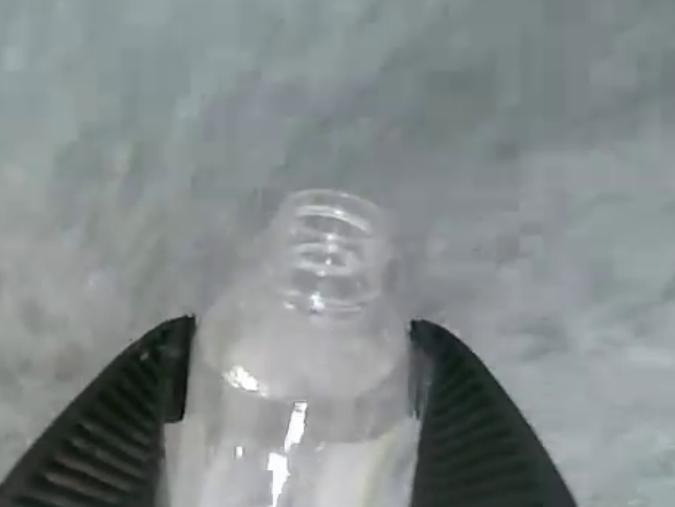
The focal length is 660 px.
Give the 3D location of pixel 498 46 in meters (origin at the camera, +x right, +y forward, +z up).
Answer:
(0.036, 0.146, 0.046)

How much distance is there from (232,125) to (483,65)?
2.29 inches

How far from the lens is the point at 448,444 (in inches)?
3.96

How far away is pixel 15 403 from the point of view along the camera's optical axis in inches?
6.88

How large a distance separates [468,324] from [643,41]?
7.8 cm

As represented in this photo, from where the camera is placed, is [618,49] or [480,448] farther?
[618,49]

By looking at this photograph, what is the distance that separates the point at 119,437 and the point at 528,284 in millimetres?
112

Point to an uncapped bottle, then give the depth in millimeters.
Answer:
(322, 257), 150 millimeters

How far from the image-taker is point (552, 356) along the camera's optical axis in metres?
0.181

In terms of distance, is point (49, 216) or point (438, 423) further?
point (49, 216)

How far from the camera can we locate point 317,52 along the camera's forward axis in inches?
5.69

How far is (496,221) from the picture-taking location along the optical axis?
16.4 centimetres

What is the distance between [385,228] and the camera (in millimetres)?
162

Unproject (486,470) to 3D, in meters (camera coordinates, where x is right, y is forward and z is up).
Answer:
(0.021, 0.094, -0.030)

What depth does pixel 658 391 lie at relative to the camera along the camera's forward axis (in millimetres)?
188

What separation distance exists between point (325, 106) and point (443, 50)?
0.029m

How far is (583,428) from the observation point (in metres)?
0.191

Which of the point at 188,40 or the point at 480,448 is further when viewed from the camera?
the point at 188,40
